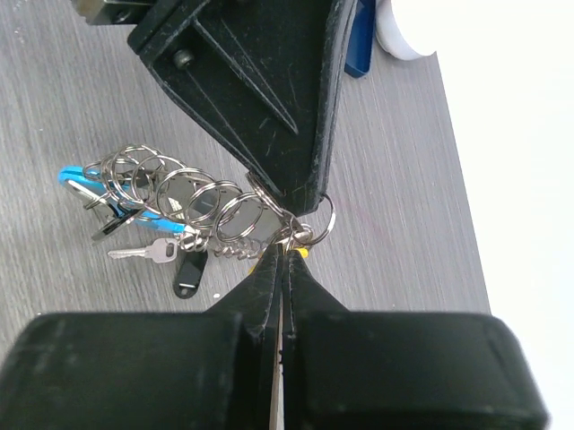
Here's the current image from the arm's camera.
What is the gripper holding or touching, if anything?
Its fingertips appear to be gripping a metal ring that is linked to the bunch.
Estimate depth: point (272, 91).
118 mm
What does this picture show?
A black gripper is over a bunch of metal rings with keys and a bright blue item, with a large black object reaching in from the top.
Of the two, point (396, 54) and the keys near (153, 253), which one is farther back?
Point (396, 54)
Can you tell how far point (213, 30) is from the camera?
107 mm
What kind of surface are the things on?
A grey surface with a wood-like grain.
